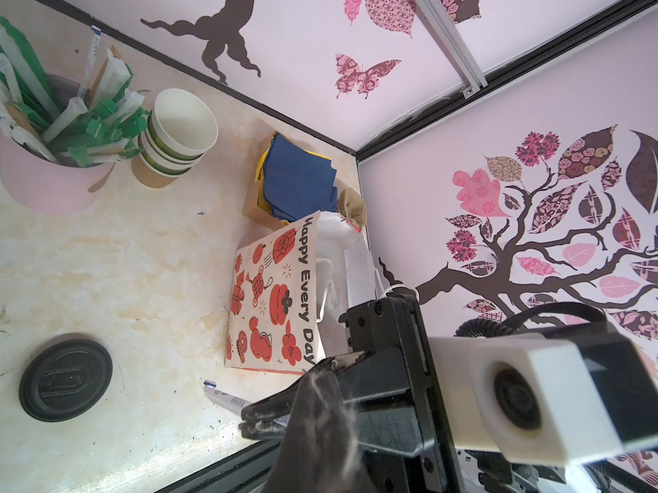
Relative to point (1, 79), how far back does point (331, 111) sit? Give it in metres. A rough figure will do.
0.62

Relative to point (58, 325), how far back does point (297, 38) sit? Give it in metres. A rough figure will do.
0.24

Quick one: depth of point (43, 393)? Give it in metres. A rough figure will do.
0.32

Looking at this photo, what's the depth of point (50, 281)? Give it in metres. A rough figure will do.
0.36

If I'm looking through this camera, how far away is point (490, 387)? Give it in metres. A rough figure will do.
0.12

Please determine how far apart point (490, 387) and point (331, 111) are. Give it in metres. A rough figure will do.
0.85

